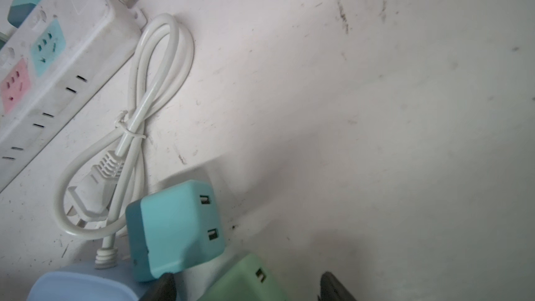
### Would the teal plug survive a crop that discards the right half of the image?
yes

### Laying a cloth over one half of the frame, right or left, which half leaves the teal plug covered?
left

